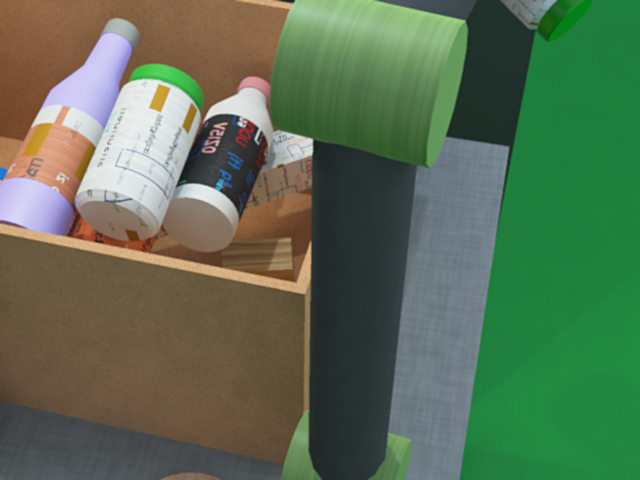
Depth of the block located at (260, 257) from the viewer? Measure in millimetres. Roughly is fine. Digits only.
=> 1046
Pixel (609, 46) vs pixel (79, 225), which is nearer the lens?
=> pixel (79, 225)
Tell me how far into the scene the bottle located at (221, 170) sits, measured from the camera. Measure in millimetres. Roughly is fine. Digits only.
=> 918
